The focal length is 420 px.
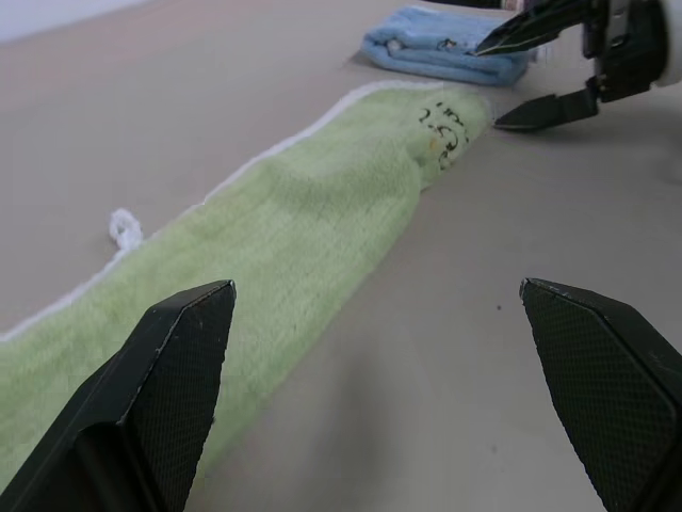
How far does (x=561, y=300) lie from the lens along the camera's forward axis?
8.7 centimetres

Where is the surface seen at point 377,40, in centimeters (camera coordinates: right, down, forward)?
(3.6, -21.9, 41.9)

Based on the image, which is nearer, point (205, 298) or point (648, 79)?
point (205, 298)

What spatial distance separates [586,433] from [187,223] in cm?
20.5

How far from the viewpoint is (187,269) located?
0.20 metres

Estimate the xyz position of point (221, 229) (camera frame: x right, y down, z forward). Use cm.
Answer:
(-6.5, -1.5, 22.7)

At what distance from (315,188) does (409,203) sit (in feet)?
0.18

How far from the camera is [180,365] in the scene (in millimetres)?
71

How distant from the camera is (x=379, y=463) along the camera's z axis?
143 mm

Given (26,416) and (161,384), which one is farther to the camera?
(26,416)

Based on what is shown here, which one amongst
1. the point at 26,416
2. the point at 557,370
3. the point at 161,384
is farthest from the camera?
the point at 26,416

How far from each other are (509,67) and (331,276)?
0.969 ft

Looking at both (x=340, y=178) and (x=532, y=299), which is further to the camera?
(x=340, y=178)

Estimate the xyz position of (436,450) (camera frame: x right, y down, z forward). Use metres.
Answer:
(0.033, 0.067, 0.146)

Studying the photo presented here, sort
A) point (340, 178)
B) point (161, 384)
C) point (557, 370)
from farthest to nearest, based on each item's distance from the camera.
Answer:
point (340, 178)
point (557, 370)
point (161, 384)

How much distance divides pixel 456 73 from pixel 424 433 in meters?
0.35

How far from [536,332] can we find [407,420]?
7.4 centimetres

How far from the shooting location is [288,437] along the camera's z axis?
0.15m

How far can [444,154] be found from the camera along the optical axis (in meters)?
0.27

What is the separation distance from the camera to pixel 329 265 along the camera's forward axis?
0.683ft

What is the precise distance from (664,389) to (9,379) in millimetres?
201

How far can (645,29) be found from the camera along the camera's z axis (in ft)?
0.79

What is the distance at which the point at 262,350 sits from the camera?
174 mm
